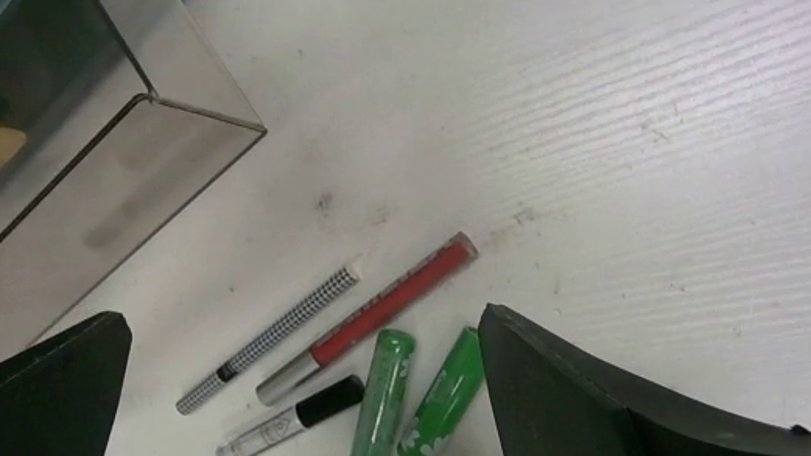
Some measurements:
How far are the gripper fingertips from the black cap at pixel x=343, y=394? Tell me briefly. -> approx 6.2in
